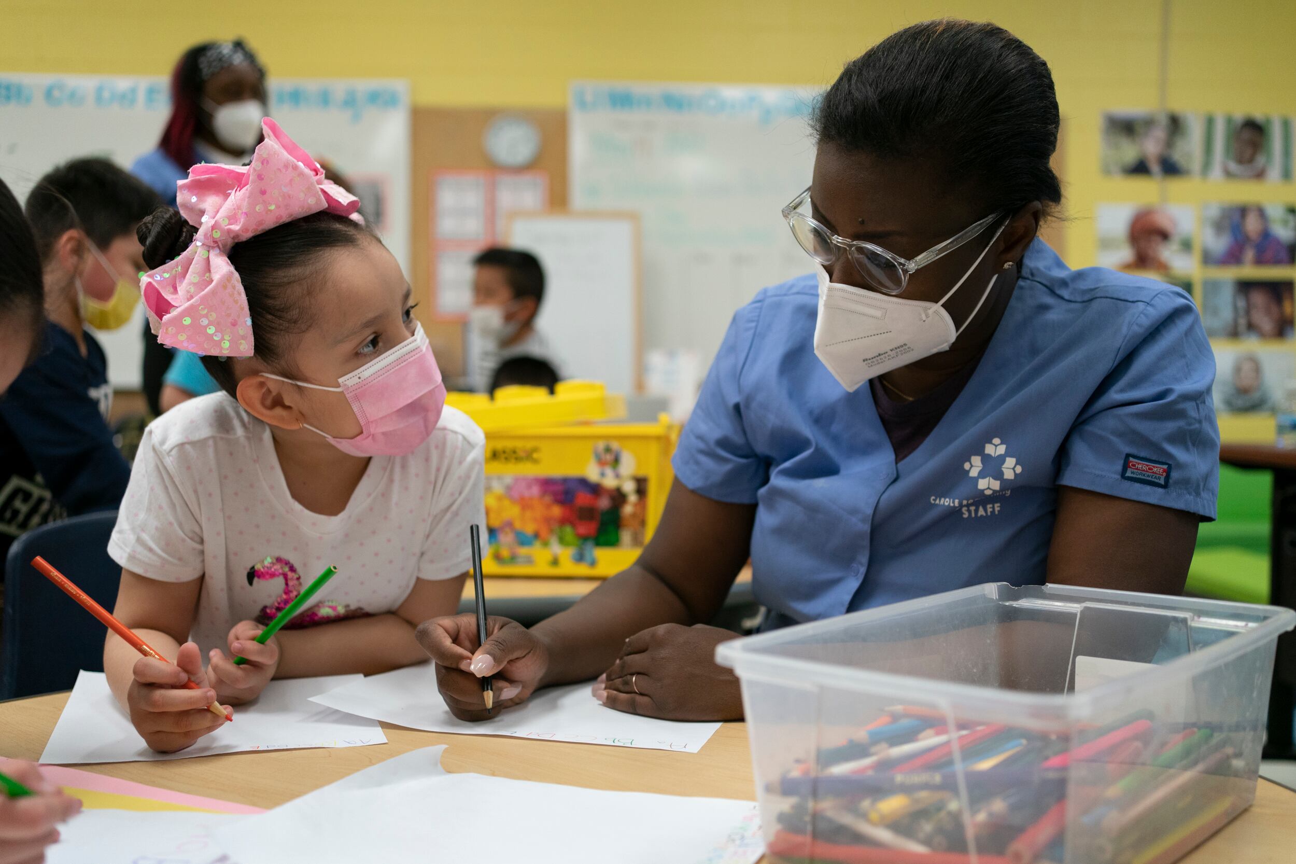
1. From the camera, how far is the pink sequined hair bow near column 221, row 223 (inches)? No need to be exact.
42 in
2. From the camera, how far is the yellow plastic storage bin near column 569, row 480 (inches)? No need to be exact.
59 in
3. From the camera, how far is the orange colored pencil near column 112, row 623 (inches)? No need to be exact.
39 in
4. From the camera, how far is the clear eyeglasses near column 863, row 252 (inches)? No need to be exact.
42 in
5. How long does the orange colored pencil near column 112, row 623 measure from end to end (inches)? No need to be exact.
7 in
